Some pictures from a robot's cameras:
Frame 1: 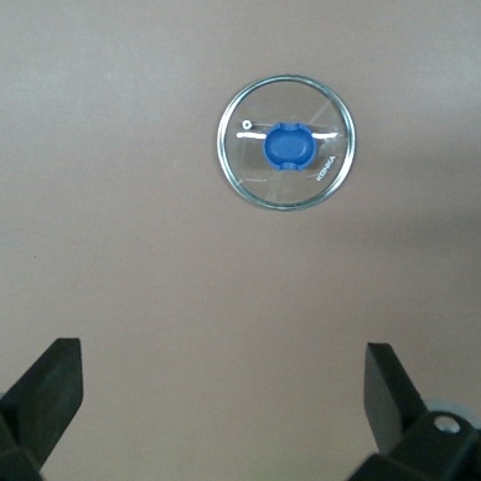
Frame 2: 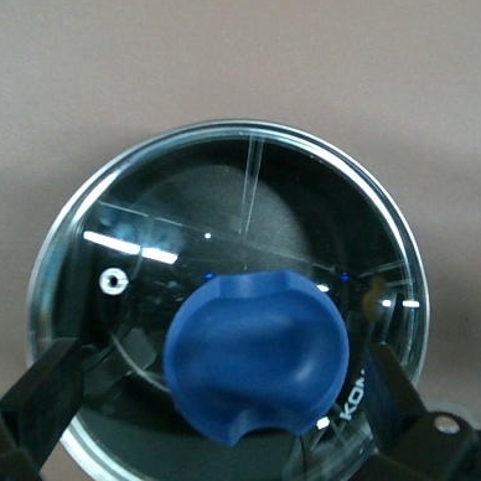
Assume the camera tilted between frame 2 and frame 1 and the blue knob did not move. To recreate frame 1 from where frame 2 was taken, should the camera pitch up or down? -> down
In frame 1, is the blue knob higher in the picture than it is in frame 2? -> yes
